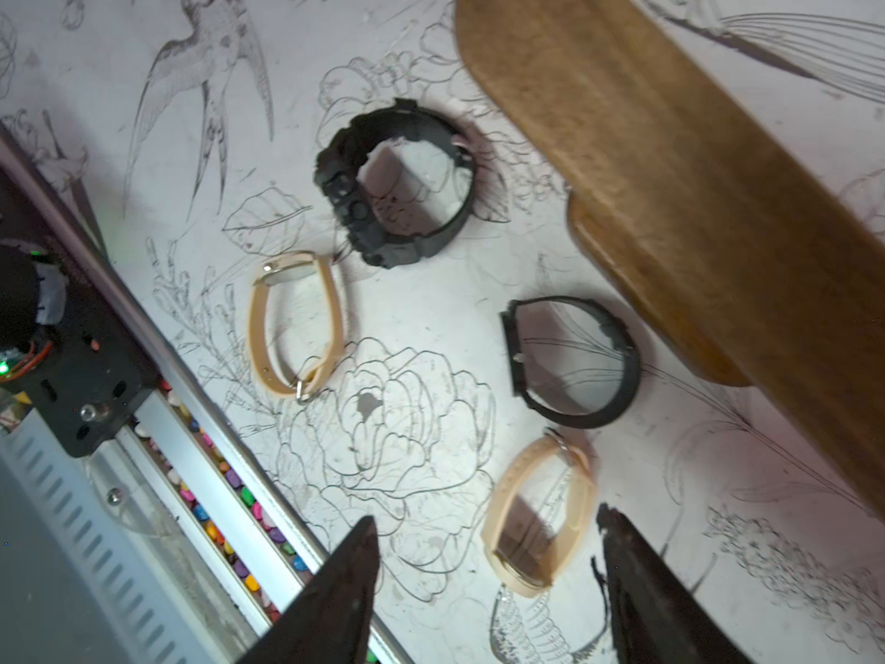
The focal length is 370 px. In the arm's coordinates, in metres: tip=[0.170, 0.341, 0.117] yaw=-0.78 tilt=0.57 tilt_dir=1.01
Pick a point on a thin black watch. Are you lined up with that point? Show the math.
Thin black watch: at (573, 363)
Spot straight below the gripper: (518, 455)
Gap right in the picture ≈ 0.028 m
Gap up in the picture ≈ 0.042 m
Picture right, in the arm's axes = (cos(yaw), sin(yaw)) = (cos(-0.78), sin(-0.78)) = (0.711, -0.703)
Picture up, in the arm's axes = (-sin(yaw), cos(yaw)) = (0.703, 0.711)
Move = gap right * picture right + gap up * picture up = 0.028 * (0.711, -0.703) + 0.042 * (0.703, 0.711) = (0.049, 0.010) m
Goal = tip + move = (0.170, 0.341) + (0.049, 0.010) = (0.219, 0.351) m
Length of the move = sqrt(0.049^2 + 0.010^2) = 0.050 m
Lined up (within 0.02 m)? 0.050 >= 0.02, so no
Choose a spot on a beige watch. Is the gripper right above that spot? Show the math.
Beige watch: at (293, 325)
Spot straight below the gripper: (518, 455)
Gap right in the picture ≈ -0.137 m
Gap up in the picture ≈ 0.062 m
Picture right, in the arm's axes = (cos(yaw), sin(yaw)) = (cos(-0.78), sin(-0.78)) = (0.711, -0.703)
Picture up, in the arm's axes = (-sin(yaw), cos(yaw)) = (0.703, 0.711)
Move = gap right * picture right + gap up * picture up = -0.137 * (0.711, -0.703) + 0.062 * (0.703, 0.711) = (-0.054, 0.140) m
Goal = tip + move = (0.170, 0.341) + (-0.054, 0.140) = (0.116, 0.481) m
Length of the move = sqrt((-0.054)^2 + 0.140^2) = 0.150 m
Lined up (within 0.02 m)? 0.150 >= 0.02, so no
